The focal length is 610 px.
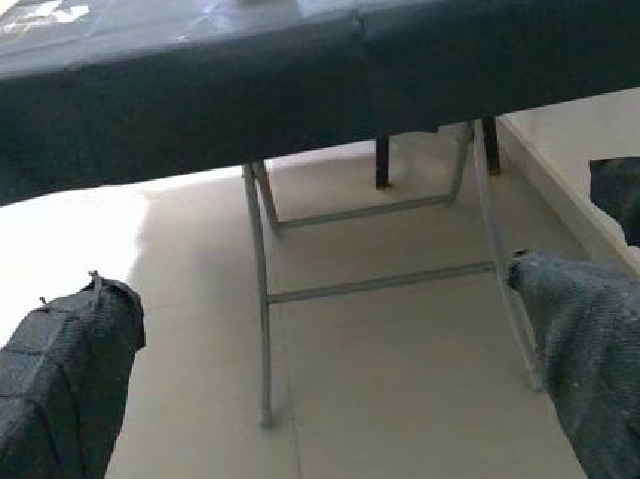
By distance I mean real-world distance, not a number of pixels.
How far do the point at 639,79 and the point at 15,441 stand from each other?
518mm

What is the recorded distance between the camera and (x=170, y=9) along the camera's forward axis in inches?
21.53

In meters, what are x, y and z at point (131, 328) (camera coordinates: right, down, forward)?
(-0.029, 0.014, 0.094)

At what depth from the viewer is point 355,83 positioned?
1.519 feet

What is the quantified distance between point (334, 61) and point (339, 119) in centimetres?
4.4

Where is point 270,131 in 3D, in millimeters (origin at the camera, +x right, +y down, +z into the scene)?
(-39, -85, 477)

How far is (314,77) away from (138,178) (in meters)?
0.164

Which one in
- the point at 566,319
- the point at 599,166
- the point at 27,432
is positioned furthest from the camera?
the point at 599,166

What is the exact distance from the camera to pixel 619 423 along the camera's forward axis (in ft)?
0.254

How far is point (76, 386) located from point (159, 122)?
0.425 metres

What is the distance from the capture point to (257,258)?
1.003m

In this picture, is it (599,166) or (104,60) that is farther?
(104,60)

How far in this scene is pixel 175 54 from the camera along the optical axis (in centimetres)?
45.7

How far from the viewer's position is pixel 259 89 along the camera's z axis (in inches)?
18.26

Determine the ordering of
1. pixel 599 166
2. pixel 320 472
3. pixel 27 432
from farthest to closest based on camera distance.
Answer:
1. pixel 320 472
2. pixel 599 166
3. pixel 27 432

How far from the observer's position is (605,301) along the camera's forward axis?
83 millimetres

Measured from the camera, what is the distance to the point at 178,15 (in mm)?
524

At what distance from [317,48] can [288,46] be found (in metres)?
0.021

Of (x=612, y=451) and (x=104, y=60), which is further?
(x=104, y=60)

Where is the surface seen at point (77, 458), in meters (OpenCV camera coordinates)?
(-0.030, 0.027, 0.075)

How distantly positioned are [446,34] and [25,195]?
0.361 metres

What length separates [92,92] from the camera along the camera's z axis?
0.464m

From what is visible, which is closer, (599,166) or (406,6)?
(599,166)
